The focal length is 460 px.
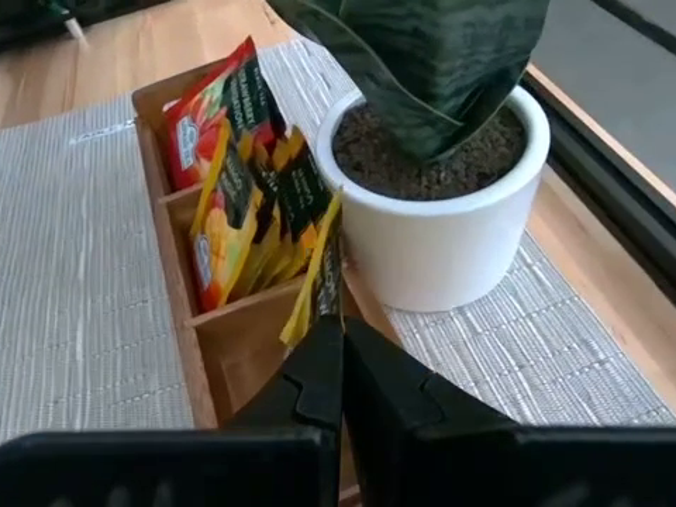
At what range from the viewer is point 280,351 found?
0.692 feet

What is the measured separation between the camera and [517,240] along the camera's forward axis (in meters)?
0.207

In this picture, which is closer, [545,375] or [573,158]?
[545,375]

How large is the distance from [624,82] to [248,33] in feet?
5.252

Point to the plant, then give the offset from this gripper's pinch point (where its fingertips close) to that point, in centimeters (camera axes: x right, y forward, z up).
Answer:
(442, 211), offset (3.5, 5.5, 3.4)

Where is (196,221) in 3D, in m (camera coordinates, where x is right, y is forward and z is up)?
(-0.072, 0.226, 0.016)

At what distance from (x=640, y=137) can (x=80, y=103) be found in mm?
1556

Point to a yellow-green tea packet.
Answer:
(318,279)

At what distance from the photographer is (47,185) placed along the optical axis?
31.6cm

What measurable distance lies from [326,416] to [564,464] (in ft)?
0.102

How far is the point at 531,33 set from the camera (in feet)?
0.424

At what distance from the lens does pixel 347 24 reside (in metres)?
0.129

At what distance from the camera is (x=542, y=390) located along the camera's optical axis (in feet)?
0.642

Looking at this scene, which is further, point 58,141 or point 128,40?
point 128,40

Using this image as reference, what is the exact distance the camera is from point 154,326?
0.234 metres

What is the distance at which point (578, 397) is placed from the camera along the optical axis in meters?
0.193

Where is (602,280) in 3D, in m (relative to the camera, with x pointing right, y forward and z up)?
(0.124, 0.224, -0.013)

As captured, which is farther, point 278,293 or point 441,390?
point 278,293

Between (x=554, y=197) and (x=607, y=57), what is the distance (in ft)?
5.808
